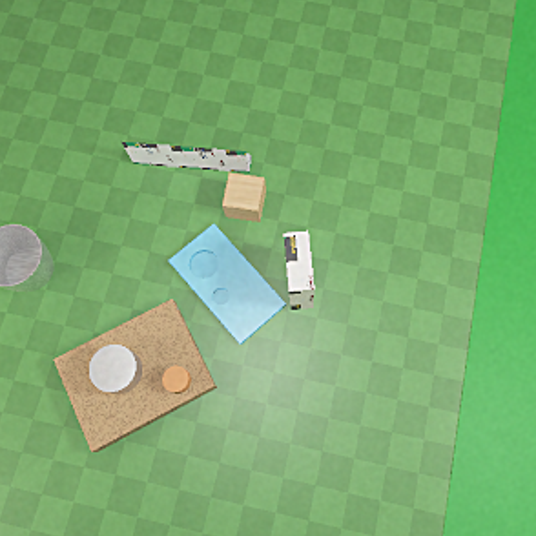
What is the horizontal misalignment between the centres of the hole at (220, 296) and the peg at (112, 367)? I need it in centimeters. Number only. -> 14.8
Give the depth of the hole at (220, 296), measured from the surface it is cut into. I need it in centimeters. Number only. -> 0.5
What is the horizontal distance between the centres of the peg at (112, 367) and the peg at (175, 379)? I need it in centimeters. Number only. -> 7.1
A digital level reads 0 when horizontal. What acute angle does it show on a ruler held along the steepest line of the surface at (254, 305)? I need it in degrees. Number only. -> 0
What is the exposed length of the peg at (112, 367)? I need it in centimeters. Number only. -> 3.4
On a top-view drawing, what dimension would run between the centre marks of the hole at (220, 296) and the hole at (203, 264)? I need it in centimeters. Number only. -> 4.8
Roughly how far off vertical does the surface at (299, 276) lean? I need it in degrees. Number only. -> 90
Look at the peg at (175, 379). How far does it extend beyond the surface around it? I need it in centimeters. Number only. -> 2.0
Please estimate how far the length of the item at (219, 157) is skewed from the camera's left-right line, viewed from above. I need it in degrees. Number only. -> 6
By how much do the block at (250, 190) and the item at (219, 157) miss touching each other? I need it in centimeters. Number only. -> 2.0
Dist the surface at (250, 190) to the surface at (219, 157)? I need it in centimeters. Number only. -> 6.3
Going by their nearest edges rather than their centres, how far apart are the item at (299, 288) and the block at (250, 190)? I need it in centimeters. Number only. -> 5.9
